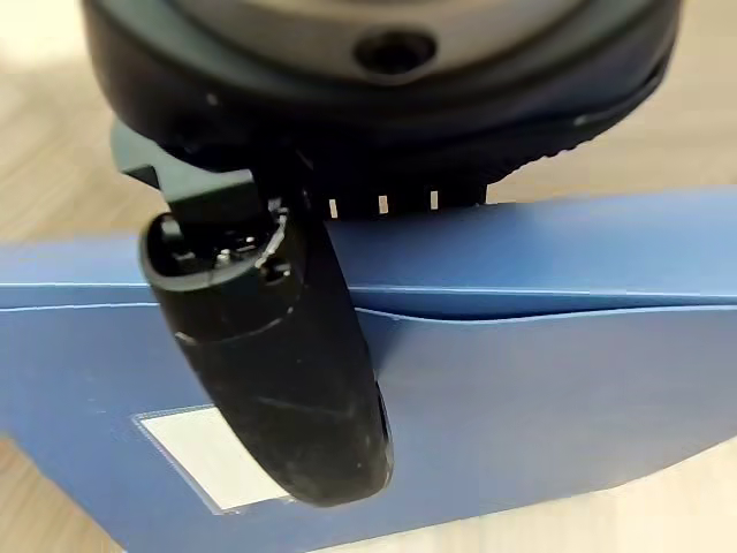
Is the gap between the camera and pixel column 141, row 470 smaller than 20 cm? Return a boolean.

true

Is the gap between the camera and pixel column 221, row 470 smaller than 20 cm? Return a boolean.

true

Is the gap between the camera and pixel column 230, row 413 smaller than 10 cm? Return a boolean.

true

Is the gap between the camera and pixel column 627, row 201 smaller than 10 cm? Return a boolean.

true

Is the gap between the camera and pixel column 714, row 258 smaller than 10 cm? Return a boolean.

true

